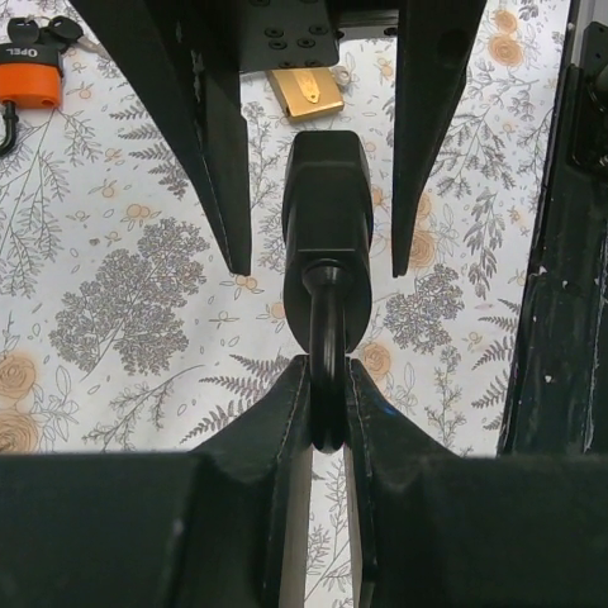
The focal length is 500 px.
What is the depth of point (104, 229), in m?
0.36
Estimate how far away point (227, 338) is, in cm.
36.3
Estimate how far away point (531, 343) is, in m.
0.43
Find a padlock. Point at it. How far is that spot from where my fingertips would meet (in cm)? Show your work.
Where the fingertips would meet: at (328, 368), depth ≈ 14.9 cm
Padlock: at (27, 69), depth ≈ 36.1 cm
Ahead = object depth - fingertip depth = 36.1 - 14.9 = 21.2 cm
Right of the fingertips ≈ -22.4 cm
Down from the fingertips ≈ -19.4 cm
Total distance = √(ahead² + right² + down²) = √(21.2² + (-22.4)² + (-19.4)²) = 36.4 cm
